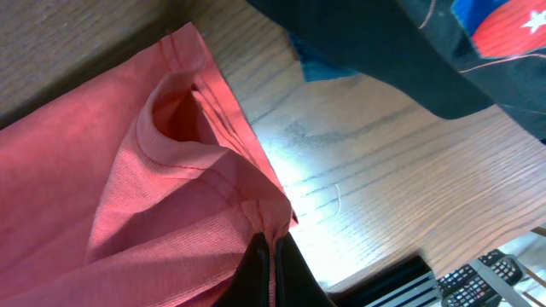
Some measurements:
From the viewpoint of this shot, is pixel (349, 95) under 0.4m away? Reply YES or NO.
YES
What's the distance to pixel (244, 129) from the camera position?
approximately 0.184m
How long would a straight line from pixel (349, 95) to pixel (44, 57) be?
approximately 0.185m
